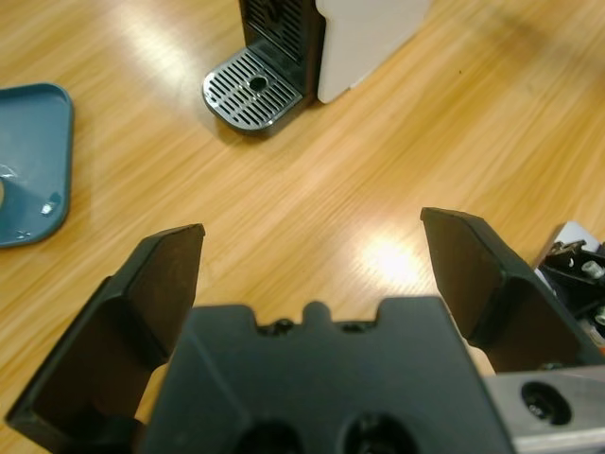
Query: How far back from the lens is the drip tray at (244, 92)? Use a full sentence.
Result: The distance from the camera to the drip tray at (244, 92) is 27.5 centimetres.
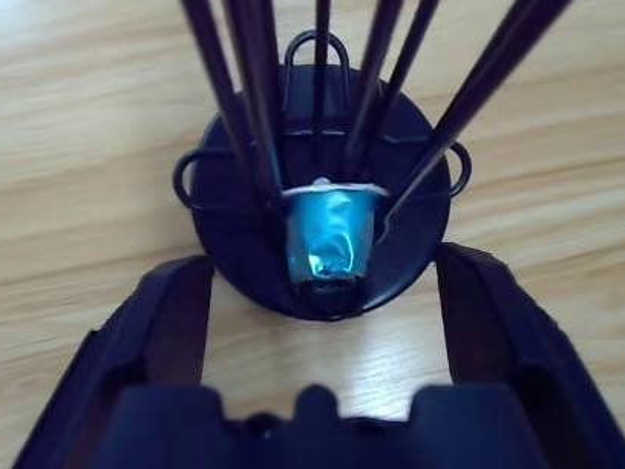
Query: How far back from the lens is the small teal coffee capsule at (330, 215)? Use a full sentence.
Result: The distance from the camera to the small teal coffee capsule at (330, 215) is 15.5 centimetres.
